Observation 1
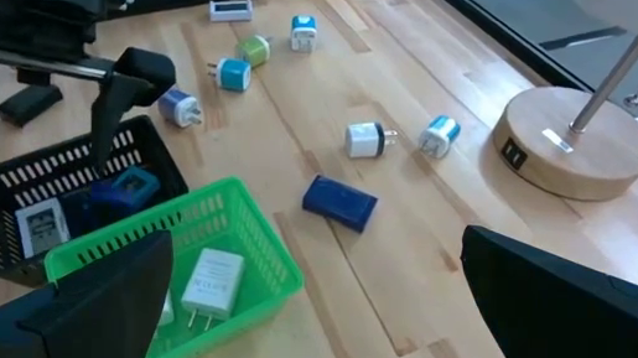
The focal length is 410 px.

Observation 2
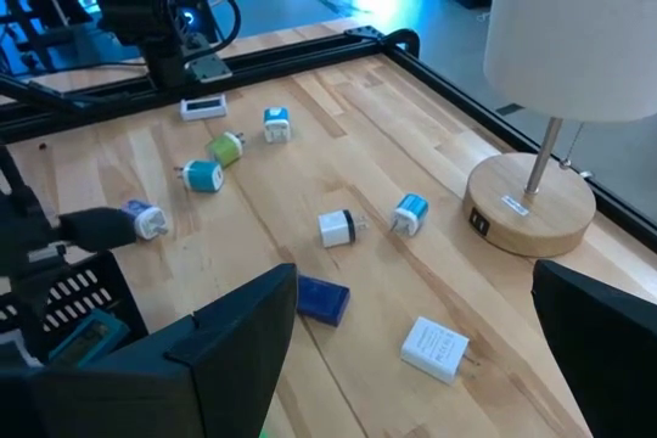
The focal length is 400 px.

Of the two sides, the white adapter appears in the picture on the right.
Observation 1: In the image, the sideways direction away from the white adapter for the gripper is right.
